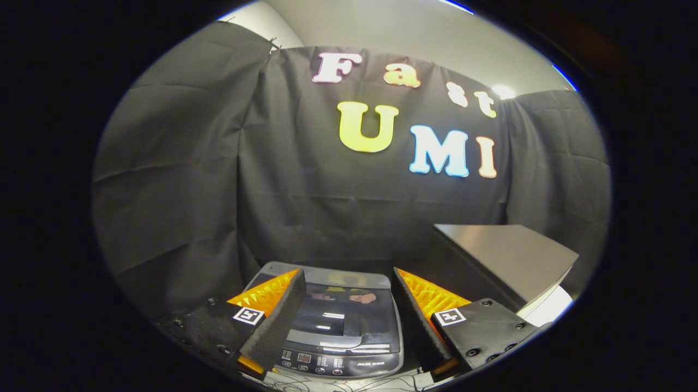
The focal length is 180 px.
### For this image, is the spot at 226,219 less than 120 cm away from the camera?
Yes.

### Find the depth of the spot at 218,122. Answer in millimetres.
521 mm.

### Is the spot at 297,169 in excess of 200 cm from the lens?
No.

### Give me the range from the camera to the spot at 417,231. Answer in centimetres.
93.4 cm.

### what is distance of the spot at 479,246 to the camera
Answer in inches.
10.5 in.

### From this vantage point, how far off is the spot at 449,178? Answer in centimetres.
89.0 cm.

